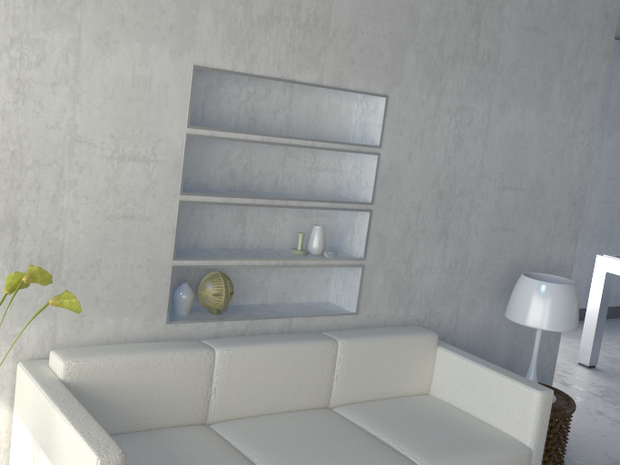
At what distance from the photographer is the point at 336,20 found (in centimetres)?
327

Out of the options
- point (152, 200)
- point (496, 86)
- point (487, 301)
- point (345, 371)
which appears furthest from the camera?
point (487, 301)

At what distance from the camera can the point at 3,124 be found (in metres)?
2.64

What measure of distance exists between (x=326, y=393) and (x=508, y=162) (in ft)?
5.03

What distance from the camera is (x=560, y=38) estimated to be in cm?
404

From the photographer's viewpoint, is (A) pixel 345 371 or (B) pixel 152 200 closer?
(B) pixel 152 200

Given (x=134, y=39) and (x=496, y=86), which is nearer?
(x=134, y=39)

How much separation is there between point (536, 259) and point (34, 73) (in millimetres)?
2741

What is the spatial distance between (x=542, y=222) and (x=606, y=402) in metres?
1.53

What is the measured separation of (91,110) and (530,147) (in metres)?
2.27

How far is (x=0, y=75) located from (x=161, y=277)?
36.2 inches

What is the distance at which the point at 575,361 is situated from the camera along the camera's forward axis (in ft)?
19.4

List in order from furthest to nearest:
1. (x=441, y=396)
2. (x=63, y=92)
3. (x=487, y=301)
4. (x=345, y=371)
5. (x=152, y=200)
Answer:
(x=487, y=301) > (x=441, y=396) > (x=345, y=371) > (x=152, y=200) > (x=63, y=92)

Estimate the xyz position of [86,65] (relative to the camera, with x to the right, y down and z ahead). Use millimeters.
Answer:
(-757, -565, 2748)

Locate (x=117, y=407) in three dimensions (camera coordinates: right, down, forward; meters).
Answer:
(-0.66, 0.60, 2.80)

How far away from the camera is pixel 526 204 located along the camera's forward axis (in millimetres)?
4135

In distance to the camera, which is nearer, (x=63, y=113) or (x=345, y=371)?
(x=63, y=113)

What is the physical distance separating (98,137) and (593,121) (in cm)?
272

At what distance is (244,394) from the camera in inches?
122

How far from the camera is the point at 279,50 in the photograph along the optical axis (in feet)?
10.3

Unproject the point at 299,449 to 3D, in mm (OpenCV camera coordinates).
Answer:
(-38, 769, 2861)

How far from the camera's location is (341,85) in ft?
11.0

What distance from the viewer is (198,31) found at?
2.95 metres
